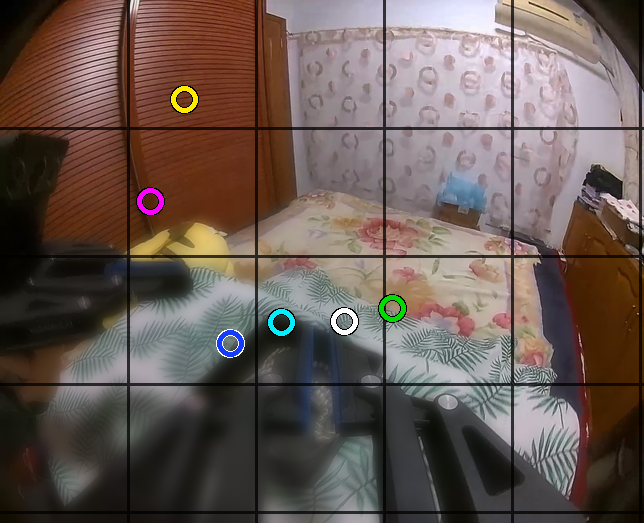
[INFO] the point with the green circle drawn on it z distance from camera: 0.701 metres
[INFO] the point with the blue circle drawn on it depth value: 0.294 metres
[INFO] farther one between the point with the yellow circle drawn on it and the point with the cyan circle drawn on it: the point with the yellow circle drawn on it
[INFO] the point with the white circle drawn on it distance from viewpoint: 0.663 metres
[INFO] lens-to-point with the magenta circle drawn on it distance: 0.723 metres
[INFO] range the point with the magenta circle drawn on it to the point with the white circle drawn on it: 0.792 metres
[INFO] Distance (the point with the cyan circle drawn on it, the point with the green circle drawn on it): 0.513 metres
